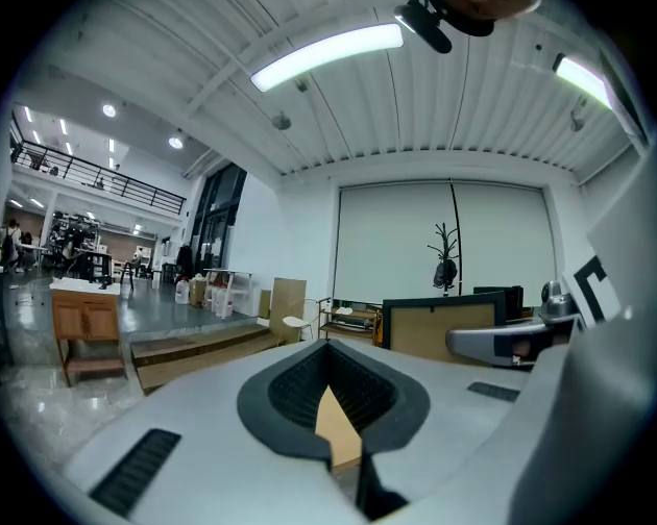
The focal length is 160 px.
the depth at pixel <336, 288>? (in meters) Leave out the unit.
2.375
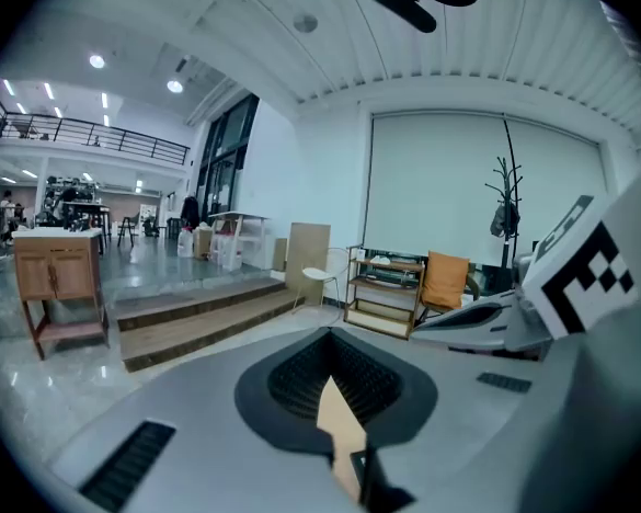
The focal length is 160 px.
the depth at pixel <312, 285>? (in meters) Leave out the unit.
2.093
